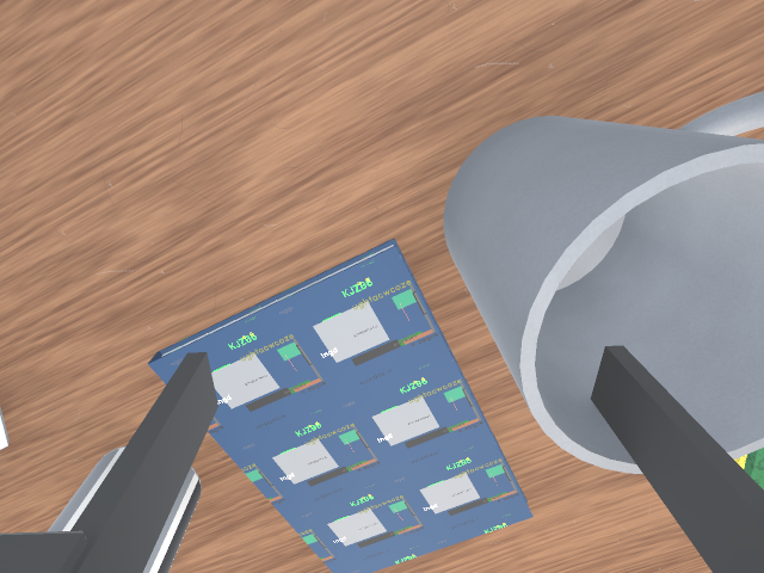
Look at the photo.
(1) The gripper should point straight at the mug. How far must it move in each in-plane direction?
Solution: right by 8.7 cm, up by 0.5 cm
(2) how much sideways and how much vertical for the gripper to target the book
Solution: left by 1.7 cm, down by 7.1 cm
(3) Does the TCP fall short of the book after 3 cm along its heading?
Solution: yep
